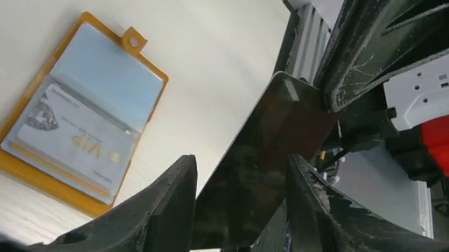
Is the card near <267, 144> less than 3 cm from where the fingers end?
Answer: yes
